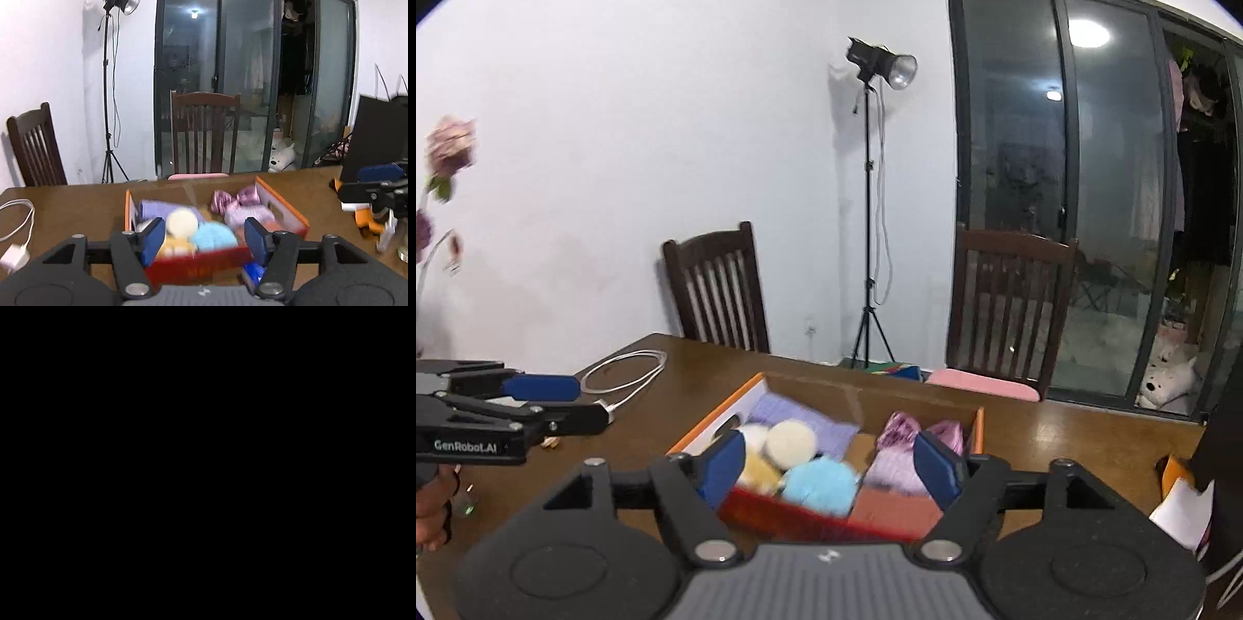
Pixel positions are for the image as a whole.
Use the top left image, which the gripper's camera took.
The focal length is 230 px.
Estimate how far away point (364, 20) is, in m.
1.93
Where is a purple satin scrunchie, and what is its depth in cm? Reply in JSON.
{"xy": [234, 199], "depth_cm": 55.0}
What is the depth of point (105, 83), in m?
1.51
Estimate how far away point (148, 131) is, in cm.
195.2
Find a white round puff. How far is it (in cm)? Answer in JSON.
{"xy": [182, 221], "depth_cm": 43.7}
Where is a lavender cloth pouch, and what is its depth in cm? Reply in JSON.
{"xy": [157, 208], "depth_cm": 45.6}
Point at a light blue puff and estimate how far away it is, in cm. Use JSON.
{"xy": [214, 235], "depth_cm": 42.8}
